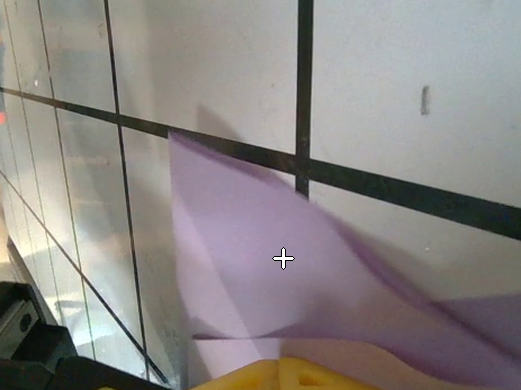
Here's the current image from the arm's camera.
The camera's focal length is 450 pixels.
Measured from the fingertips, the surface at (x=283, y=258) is 26 millimeters away.
